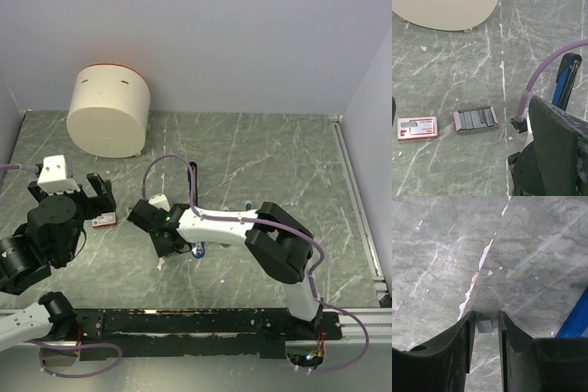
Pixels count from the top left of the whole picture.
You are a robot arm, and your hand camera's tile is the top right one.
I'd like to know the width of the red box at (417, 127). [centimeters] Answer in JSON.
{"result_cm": 4}
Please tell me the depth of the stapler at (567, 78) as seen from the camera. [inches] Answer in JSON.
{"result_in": 17}
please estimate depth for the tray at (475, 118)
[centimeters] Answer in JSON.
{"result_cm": 45}
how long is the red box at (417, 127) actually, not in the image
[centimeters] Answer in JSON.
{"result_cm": 7}
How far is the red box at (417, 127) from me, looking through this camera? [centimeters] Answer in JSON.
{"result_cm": 41}
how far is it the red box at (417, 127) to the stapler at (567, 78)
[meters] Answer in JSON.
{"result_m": 0.28}
